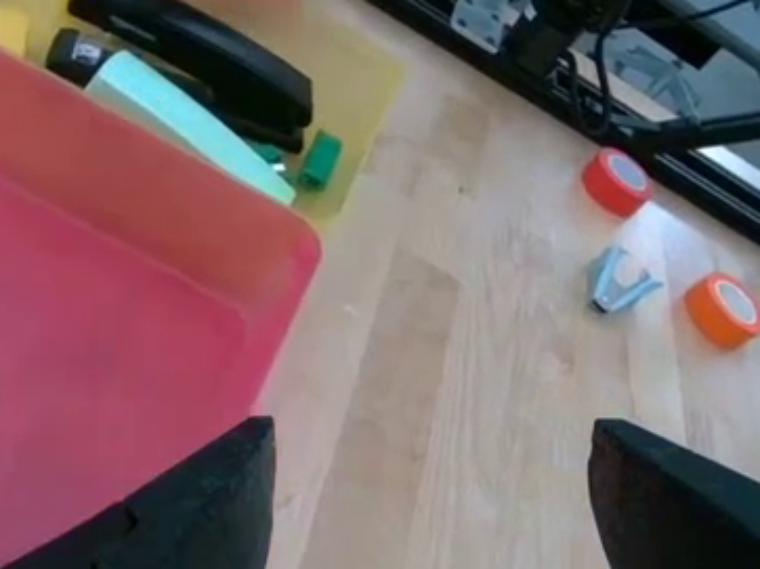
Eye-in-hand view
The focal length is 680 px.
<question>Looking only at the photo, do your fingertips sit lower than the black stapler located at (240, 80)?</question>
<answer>Yes.</answer>
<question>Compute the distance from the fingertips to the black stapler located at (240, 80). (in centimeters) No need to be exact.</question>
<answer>34cm.</answer>
